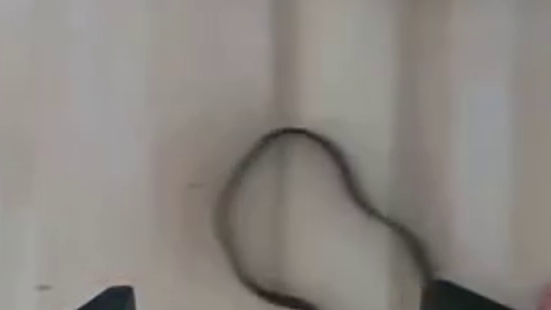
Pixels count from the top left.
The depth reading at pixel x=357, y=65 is 25.9cm.
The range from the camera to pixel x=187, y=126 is 25.3cm.
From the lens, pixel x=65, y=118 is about 24.8cm away.
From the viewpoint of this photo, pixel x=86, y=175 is 24.9cm away.
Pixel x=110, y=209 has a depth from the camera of 25.0cm.
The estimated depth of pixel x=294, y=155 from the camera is 25.7cm.
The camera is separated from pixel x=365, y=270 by 25.9cm.
